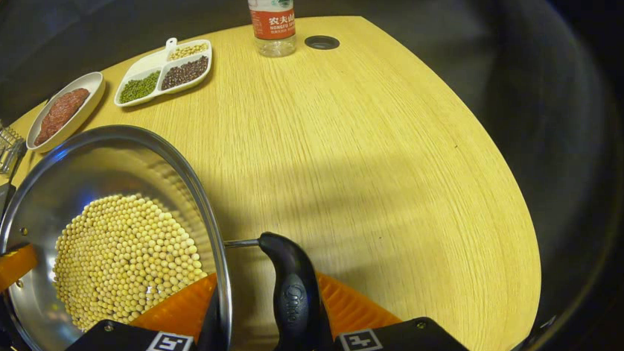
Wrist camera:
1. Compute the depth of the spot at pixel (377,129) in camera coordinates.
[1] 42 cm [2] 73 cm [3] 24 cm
3
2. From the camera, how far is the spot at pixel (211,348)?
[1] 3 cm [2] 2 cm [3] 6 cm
3
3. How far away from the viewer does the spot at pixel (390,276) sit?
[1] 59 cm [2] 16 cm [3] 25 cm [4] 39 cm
2
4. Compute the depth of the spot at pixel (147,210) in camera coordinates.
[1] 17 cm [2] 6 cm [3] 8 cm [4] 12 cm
1
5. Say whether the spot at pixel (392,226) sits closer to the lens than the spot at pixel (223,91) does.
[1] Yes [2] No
1
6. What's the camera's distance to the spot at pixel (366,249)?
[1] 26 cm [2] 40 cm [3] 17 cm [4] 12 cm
3
